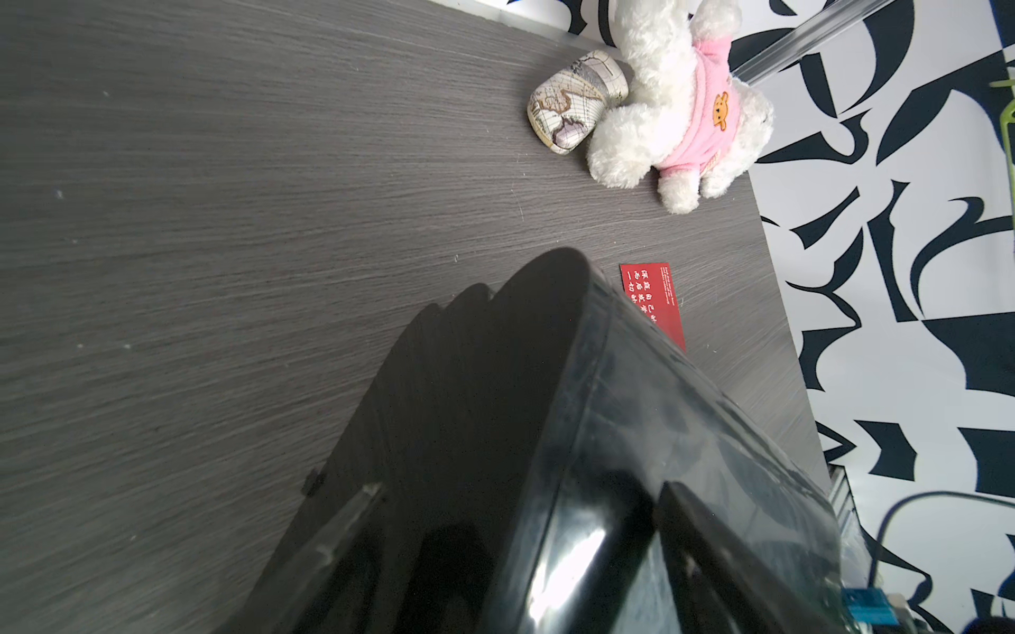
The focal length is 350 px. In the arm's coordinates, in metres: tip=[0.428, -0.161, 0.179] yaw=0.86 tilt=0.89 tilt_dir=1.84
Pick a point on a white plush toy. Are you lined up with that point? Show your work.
White plush toy: pixel (692, 124)
Where the gripper would land if lowered straight down: (517, 505)
Gap right in the picture ~ 0.303 m
Gap up in the picture ~ 0.306 m
Picture right, in the arm's axes = (cos(yaw), sin(yaw)) = (cos(0.86), sin(0.86)) = (0.652, 0.758)
Picture up, in the arm's axes = (-sin(yaw), cos(yaw)) = (-0.758, 0.652)
Move = gap right * picture right + gap up * picture up = 0.303 * (0.652, 0.758) + 0.306 * (-0.758, 0.652) = (-0.034, 0.429) m
New position = tip + move = (0.428, -0.161) + (-0.034, 0.429) = (0.394, 0.268) m
Length of the move = sqrt((-0.034)**2 + 0.429**2) = 0.430 m
Lined up (within 0.02 m)? 0.430 >= 0.02, so no
